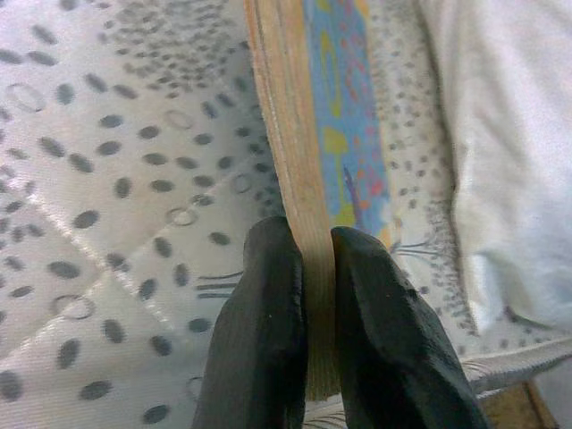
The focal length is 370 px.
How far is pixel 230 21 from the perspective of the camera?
184mm

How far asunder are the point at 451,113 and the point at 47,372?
0.310m

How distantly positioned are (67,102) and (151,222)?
0.052 metres

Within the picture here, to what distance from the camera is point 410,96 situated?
0.276 meters

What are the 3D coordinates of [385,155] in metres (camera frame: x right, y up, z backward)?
(0.063, 0.041, -0.244)

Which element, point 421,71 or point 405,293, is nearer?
point 405,293

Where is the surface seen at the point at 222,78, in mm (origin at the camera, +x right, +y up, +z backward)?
(-33, 65, -171)

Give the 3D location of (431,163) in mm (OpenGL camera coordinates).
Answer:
(102, 38, -264)

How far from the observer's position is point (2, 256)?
0.357 feet

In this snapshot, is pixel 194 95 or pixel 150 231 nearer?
pixel 150 231

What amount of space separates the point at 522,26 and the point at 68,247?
0.325m

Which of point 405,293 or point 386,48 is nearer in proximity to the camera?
point 405,293

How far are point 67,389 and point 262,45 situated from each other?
0.366ft

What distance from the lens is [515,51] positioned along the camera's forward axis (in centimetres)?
27.4

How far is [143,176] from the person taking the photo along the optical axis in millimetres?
139

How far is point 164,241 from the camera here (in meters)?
0.135

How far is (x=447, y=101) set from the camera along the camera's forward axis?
0.303 meters

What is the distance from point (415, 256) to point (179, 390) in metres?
0.160

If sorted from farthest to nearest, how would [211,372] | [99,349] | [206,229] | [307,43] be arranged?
1. [206,229]
2. [99,349]
3. [307,43]
4. [211,372]

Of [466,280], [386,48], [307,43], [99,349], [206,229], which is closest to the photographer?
[307,43]

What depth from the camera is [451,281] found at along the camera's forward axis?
235mm

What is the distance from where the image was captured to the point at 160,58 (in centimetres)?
15.7

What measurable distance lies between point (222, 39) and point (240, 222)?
93 mm
